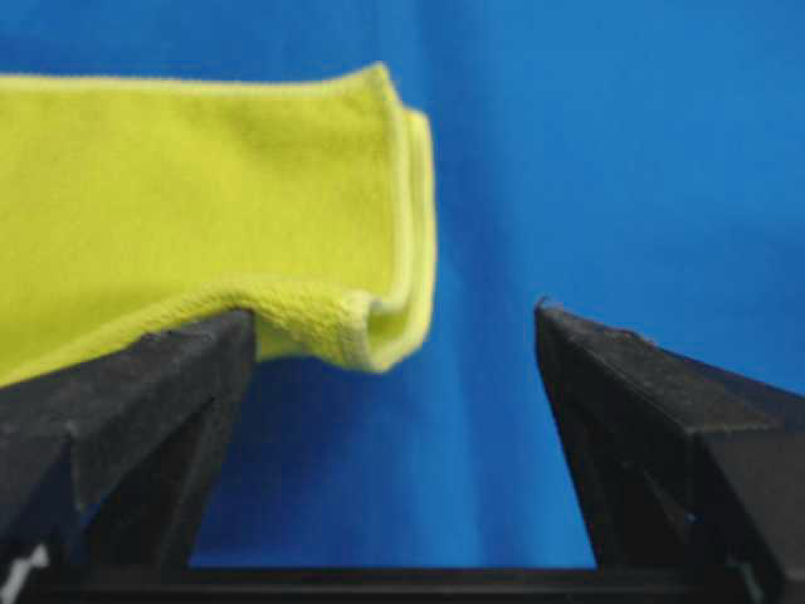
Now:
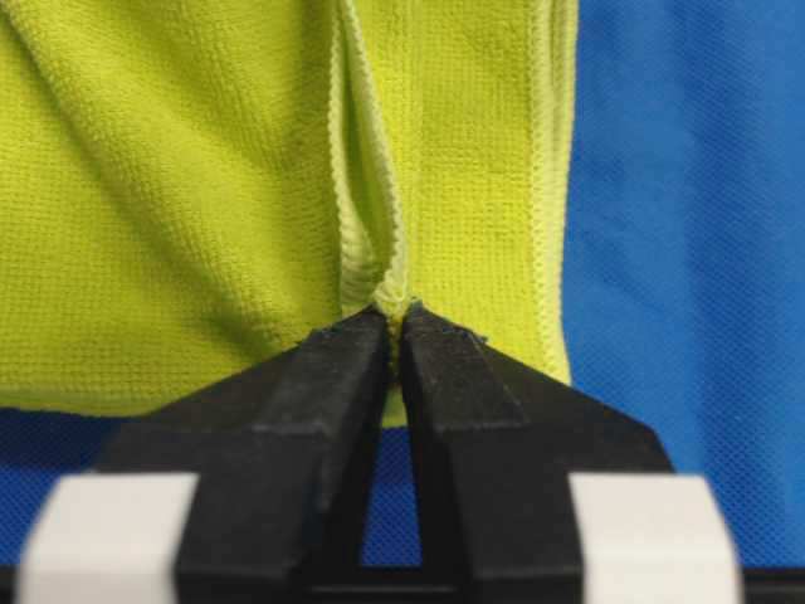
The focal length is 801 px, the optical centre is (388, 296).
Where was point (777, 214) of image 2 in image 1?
hidden
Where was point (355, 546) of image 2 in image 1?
on the gripper
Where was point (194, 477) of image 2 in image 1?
on the gripper
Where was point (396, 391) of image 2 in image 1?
on the gripper
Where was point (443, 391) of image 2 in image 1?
on the gripper
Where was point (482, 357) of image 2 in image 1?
on the gripper
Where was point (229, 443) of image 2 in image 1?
on the gripper
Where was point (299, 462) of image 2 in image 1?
on the gripper
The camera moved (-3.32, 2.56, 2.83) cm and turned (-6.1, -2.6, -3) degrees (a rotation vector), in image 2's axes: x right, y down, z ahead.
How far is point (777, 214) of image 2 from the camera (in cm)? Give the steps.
Match in image 1: hidden, so can't triangulate
Depth ≈ 17.0 cm
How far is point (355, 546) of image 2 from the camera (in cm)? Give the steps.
Match in image 1: it moves with the camera, so can't triangulate
Depth ≈ 12.4 cm
